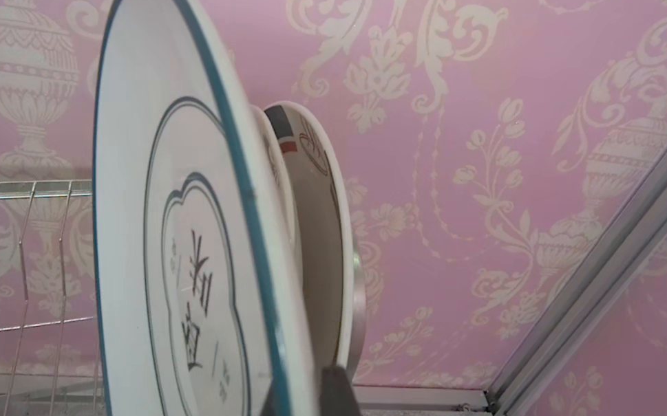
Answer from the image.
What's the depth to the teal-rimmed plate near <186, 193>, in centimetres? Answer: I'd say 15.5 centimetres.
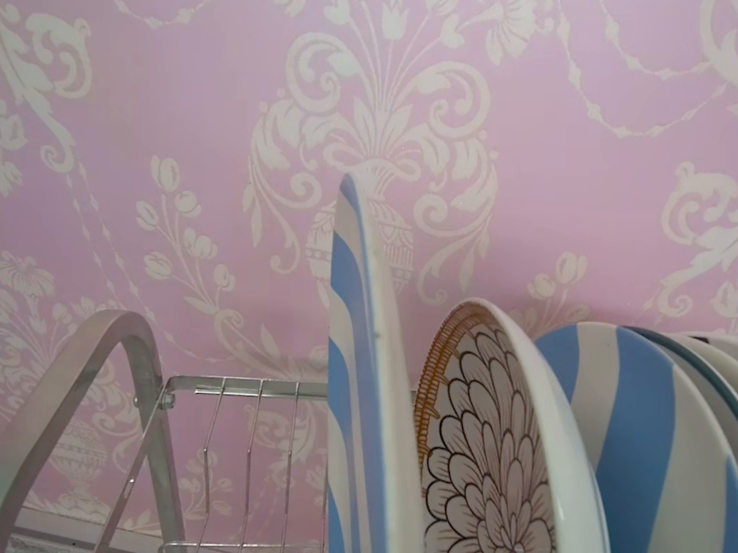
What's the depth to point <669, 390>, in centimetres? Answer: I'd say 15.7 centimetres.
